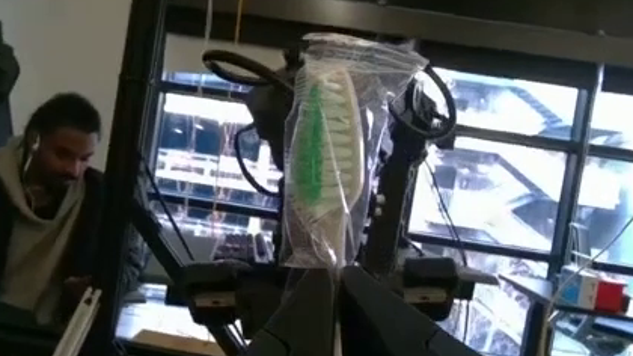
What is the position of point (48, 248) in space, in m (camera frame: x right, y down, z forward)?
(-0.689, 0.181, 1.208)

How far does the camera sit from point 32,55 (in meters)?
2.721

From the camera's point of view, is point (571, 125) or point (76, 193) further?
point (571, 125)

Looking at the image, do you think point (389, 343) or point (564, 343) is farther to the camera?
point (564, 343)

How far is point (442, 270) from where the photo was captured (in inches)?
12.69

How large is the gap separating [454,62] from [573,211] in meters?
1.371

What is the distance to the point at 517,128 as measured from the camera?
348.8cm

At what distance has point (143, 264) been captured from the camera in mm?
677

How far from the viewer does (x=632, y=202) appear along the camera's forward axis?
11.635ft

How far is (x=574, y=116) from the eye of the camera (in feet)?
11.447

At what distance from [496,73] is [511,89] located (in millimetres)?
162

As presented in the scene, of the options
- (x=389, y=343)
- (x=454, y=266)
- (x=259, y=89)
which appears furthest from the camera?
(x=259, y=89)

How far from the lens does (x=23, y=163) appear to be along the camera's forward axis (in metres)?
1.196

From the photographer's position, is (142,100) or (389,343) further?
(142,100)

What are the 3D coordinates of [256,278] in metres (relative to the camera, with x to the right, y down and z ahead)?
(-0.040, 0.068, 0.324)

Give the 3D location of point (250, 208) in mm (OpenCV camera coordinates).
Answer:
(-464, 220, 3403)

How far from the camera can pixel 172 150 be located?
3411 mm

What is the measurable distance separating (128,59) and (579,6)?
3442mm

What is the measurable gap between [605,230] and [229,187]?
2701mm

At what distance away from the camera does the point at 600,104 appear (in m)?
3.487

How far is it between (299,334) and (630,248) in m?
4.186

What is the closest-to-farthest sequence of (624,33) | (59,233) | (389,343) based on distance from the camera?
(389,343) → (59,233) → (624,33)

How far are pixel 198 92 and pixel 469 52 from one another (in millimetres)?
1884
